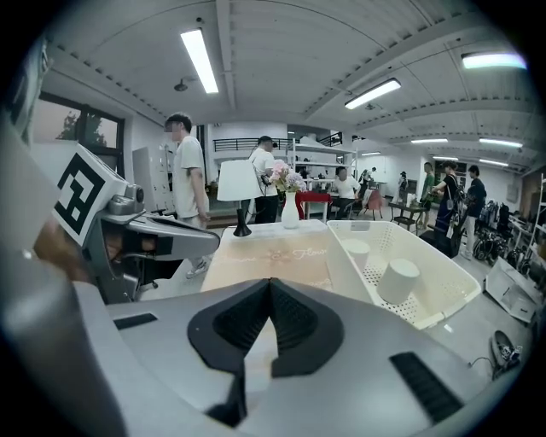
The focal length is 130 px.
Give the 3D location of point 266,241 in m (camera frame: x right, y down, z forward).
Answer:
(-0.030, 0.113, 0.580)

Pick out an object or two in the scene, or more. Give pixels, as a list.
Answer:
- basket (451, 265)

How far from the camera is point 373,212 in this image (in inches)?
118.72

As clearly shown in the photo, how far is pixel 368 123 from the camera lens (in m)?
2.752

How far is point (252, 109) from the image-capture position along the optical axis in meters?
2.739

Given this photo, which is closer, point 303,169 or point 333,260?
point 333,260

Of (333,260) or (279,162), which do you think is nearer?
(333,260)

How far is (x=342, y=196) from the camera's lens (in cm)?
262.7

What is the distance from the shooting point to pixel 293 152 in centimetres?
276.1

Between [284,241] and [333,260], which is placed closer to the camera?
[333,260]

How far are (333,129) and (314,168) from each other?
4.833 feet

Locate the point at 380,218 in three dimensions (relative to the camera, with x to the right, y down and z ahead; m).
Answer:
(2.957, 0.045, 2.972)

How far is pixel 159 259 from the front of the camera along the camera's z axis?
10.0 cm

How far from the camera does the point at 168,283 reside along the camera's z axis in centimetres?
117.4

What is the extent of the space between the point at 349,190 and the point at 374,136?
2955 mm

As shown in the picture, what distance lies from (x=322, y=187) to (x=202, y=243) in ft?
8.508

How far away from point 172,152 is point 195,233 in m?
3.611

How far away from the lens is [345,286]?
0.732 feet
